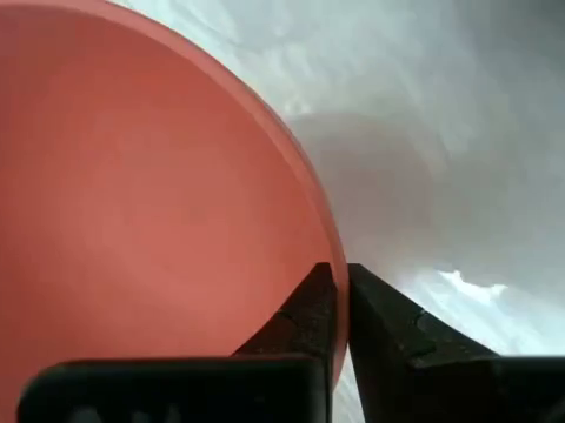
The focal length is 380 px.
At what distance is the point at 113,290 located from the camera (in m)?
0.146

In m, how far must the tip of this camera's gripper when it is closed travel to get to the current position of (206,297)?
0.053

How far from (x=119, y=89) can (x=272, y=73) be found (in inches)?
3.39

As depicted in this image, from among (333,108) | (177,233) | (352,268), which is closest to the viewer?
(352,268)

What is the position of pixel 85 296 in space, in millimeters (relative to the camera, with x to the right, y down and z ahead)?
(-74, 32, 146)

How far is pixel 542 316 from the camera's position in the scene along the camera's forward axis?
0.448ft

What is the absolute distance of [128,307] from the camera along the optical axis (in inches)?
5.72

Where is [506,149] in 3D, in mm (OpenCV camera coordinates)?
(84, -23, 137)

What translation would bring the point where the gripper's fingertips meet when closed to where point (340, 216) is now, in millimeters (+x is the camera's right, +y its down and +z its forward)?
(10, -18, 64)

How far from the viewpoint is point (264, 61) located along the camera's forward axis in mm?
184

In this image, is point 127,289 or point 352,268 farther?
point 127,289

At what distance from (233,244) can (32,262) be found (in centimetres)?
7.7

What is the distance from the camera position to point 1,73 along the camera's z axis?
11.2 centimetres

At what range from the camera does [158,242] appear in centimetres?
13.8

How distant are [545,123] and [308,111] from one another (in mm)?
94

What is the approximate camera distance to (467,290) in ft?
0.488

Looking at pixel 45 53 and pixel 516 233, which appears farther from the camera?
pixel 516 233

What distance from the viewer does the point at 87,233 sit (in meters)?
0.142

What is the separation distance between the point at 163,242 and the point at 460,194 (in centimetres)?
11.4

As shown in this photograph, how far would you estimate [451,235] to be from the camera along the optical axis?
0.491 feet

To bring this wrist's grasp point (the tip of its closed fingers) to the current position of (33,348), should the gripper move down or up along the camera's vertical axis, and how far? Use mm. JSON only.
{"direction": "down", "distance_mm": 29}

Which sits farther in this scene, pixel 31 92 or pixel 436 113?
pixel 436 113

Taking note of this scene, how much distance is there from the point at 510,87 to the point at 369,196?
6.8cm

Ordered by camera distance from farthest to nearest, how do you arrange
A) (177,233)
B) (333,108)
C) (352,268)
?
(333,108)
(177,233)
(352,268)

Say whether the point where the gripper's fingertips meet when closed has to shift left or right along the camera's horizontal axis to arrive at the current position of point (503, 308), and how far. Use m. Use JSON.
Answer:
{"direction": "right", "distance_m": 0.070}

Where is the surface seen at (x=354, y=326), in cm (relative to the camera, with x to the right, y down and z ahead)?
(1.7, 2.7, 8.7)

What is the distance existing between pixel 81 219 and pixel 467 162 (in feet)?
0.478
